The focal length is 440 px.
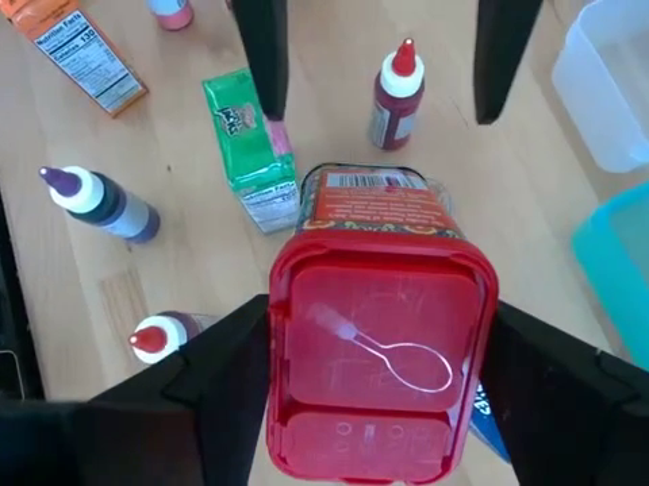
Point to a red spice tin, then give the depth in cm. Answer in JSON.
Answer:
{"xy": [377, 336], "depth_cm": 9.1}

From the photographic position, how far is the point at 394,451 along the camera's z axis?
0.100m

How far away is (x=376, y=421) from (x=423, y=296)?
32 mm

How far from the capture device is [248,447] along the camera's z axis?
0.275 feet

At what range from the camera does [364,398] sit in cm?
9.6

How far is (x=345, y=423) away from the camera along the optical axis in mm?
98

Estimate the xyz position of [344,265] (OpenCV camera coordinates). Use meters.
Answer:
(0.004, 0.004, 0.087)

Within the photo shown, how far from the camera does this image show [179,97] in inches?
15.49

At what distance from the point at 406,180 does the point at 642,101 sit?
0.360 m

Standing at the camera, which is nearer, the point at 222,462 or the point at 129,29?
the point at 222,462

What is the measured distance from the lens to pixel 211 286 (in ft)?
1.172

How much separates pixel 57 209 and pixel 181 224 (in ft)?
0.361

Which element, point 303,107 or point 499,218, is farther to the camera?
point 303,107

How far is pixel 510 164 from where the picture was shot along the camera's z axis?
0.365 metres

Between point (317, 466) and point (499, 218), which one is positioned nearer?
point (317, 466)

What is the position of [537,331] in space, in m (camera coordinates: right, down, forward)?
(0.041, 0.017, 0.082)

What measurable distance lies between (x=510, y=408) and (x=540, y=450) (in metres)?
0.011

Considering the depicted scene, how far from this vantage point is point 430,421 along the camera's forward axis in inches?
3.83
